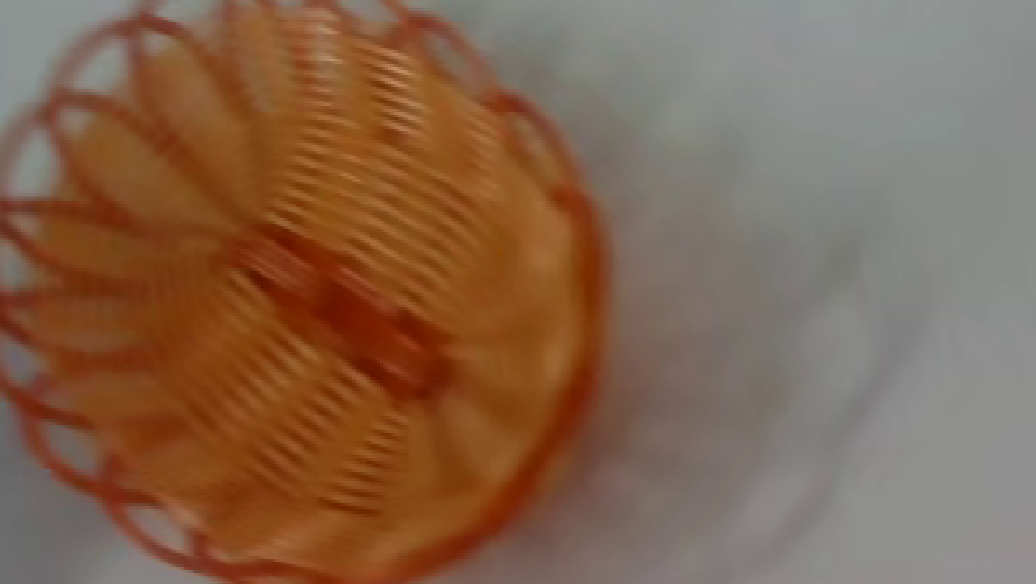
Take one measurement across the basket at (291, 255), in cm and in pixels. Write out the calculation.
Real size ≈ 11.9 cm
Edges: (84, 491), (496, 78)
Apparent size = sqrt((496 - 84)^2 + (491 - 78)^2) = 583 px
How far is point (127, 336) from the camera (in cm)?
39.6
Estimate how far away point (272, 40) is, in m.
0.39
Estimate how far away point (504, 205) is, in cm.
34.6
